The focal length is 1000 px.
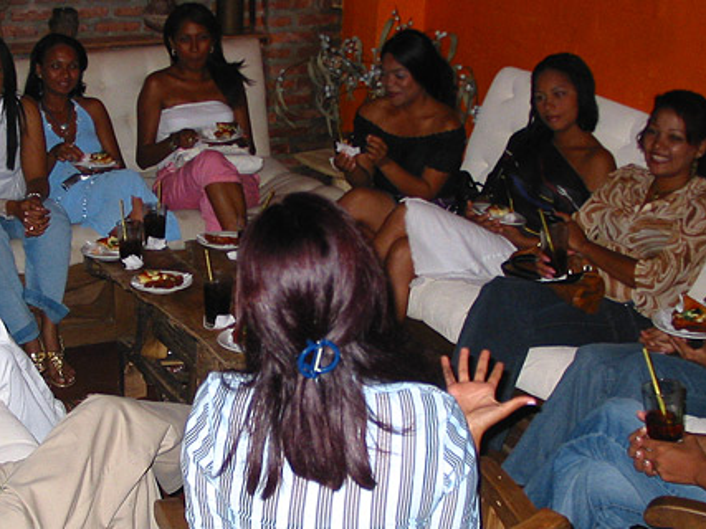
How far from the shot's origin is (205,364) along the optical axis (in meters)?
2.77

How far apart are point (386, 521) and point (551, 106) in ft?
7.73

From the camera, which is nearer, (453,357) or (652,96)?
(453,357)

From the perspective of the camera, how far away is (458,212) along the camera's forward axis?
3.87 meters

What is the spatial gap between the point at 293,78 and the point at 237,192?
2.07 meters

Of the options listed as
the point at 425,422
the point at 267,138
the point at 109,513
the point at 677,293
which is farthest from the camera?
the point at 267,138

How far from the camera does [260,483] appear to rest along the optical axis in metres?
1.46

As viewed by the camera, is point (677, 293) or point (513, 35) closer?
point (677, 293)

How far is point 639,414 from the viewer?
7.29 ft

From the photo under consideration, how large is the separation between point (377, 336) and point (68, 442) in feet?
2.62

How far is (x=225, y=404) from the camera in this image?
1.52 m

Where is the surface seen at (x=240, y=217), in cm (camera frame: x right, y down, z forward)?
(-46, -19, 405)

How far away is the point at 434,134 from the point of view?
3952 mm

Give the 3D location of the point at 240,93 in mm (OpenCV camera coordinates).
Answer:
(-520, -791, 4594)

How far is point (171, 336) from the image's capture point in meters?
2.99

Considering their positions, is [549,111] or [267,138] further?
[267,138]

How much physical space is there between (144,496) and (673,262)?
5.74 feet

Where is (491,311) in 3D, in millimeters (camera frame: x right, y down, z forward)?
(419, 143, 3056)

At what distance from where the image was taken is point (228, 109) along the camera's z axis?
4541mm

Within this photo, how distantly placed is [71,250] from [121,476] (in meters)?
2.08

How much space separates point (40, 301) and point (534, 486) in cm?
213

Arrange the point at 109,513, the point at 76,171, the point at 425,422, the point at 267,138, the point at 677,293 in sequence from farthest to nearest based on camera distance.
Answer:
the point at 267,138
the point at 76,171
the point at 677,293
the point at 109,513
the point at 425,422

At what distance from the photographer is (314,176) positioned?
5.58 metres
